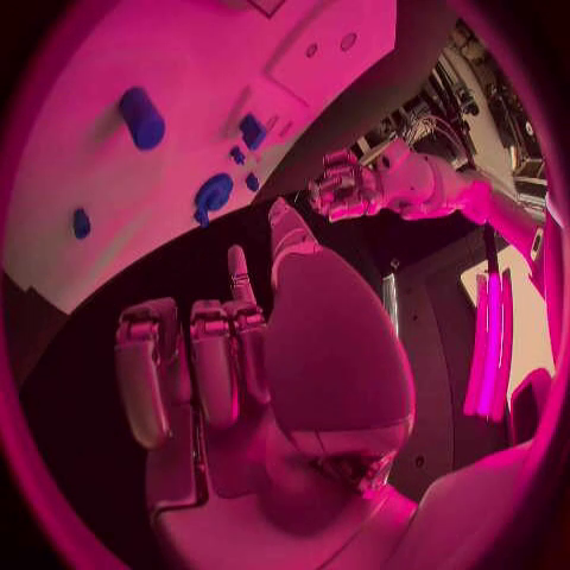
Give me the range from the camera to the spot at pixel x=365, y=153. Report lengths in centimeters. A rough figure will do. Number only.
120

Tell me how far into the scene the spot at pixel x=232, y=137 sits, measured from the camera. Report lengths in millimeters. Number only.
146

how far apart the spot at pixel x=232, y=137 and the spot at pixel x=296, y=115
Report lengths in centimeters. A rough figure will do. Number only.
10

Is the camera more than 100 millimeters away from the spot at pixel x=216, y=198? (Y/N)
Y.

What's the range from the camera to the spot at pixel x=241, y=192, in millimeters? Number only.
293

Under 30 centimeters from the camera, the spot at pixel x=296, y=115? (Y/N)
Y.

